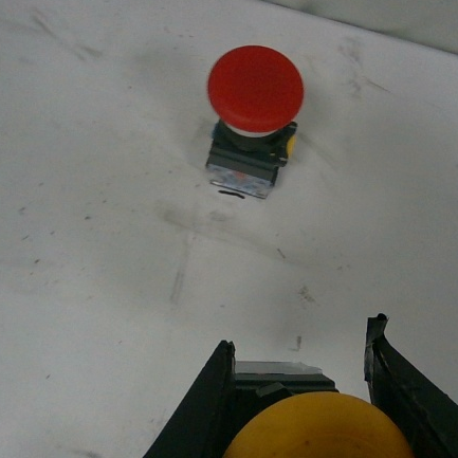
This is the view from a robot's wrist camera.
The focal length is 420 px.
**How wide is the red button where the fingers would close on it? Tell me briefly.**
About 4 cm across.

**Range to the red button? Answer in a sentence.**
It's 17 cm away.

